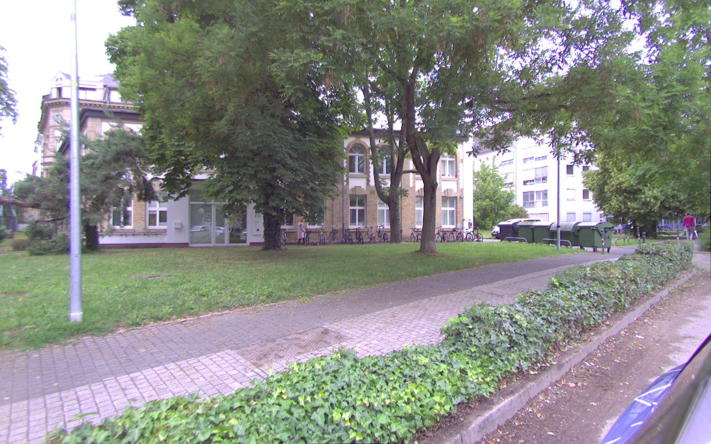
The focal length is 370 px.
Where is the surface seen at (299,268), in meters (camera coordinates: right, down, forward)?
(-1.38, 1.31, 9.94)

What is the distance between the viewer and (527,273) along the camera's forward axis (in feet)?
30.0

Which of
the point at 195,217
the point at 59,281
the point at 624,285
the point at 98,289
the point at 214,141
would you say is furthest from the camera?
the point at 195,217

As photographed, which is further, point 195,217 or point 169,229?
point 195,217

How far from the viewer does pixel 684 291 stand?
7.71 metres

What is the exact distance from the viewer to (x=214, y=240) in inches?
840

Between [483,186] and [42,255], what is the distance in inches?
1530

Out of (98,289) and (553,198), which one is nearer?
(98,289)

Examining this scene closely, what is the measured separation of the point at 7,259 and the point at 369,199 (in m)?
18.7

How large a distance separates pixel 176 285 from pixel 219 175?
14.2 ft

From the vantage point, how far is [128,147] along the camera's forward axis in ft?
50.6

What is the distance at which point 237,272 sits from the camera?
9233mm

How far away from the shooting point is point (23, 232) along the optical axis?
16.2 meters

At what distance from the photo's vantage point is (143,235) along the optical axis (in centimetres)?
2044

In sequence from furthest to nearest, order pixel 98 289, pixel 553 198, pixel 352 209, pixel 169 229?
pixel 553 198
pixel 352 209
pixel 169 229
pixel 98 289

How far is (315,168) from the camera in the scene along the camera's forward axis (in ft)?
40.0

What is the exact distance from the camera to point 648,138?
23.7ft

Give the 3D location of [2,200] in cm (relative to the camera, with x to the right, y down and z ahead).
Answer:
(-1281, -61, 1354)

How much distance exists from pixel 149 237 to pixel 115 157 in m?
6.47

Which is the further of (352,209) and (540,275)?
(352,209)

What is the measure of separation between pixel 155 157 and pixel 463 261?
13152mm

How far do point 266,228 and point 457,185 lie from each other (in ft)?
53.3

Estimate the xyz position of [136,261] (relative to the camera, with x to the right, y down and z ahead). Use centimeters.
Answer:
(-721, 143, 1236)
